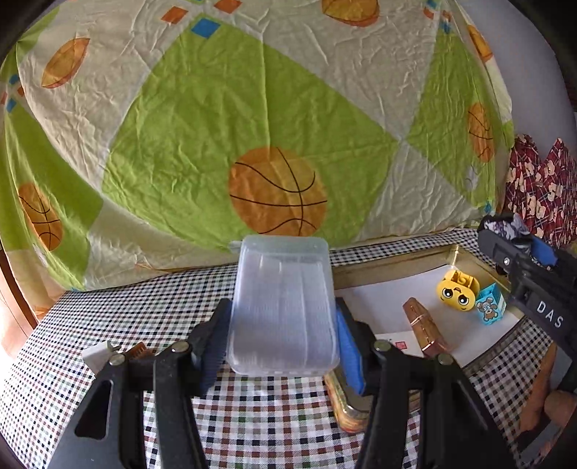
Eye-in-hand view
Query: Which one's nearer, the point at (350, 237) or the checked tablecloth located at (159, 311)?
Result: The checked tablecloth located at (159, 311) is closer to the camera.
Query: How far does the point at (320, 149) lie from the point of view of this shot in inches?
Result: 13.1 in or so.
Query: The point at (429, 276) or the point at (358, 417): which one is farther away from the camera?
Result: The point at (429, 276) is further.
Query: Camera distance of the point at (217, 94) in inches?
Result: The depth is 10.6 in.
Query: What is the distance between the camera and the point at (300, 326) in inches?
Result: Somewhere near 3.9 in.
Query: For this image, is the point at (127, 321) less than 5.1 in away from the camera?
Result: No
